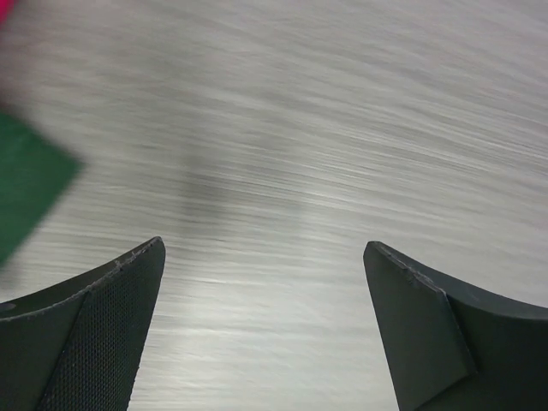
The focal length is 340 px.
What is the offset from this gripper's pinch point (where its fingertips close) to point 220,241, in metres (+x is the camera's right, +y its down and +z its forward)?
(-0.032, 0.004, 0.071)

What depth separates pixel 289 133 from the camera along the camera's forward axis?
223 mm

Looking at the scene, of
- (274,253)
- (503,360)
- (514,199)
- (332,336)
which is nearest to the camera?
(503,360)

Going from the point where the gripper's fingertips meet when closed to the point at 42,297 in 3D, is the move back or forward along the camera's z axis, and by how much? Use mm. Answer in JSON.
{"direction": "back", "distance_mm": 66}

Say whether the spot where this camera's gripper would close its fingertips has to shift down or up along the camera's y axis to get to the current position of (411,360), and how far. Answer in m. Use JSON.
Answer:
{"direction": "down", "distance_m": 0.030}

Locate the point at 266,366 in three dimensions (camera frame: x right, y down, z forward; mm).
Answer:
(-6, 115, 242)

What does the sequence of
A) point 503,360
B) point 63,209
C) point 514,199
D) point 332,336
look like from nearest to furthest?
point 503,360 < point 63,209 < point 332,336 < point 514,199

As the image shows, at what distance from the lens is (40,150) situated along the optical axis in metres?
0.181

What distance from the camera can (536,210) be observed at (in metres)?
0.296

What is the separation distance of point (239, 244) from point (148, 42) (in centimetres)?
13.4

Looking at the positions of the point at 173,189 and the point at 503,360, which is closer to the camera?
the point at 503,360

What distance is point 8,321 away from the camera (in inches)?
2.40

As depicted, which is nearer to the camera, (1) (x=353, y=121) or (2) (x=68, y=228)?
(2) (x=68, y=228)

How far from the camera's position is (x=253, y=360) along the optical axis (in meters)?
0.238

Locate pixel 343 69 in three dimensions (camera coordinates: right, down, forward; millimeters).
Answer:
(47, -94, 228)

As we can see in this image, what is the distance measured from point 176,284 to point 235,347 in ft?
0.204

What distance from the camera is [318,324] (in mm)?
249

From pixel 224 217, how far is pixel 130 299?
110mm

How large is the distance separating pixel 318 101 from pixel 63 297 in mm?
189

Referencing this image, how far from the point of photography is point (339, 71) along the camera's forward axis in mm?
227

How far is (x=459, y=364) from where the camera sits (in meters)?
0.079

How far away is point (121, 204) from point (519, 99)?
315 mm

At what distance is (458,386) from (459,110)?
0.775 feet

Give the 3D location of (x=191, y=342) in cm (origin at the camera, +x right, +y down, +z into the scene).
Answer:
(-5.6, 9.1, 22.4)

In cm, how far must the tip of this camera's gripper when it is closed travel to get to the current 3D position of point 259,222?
7.7

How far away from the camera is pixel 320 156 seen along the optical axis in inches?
9.11
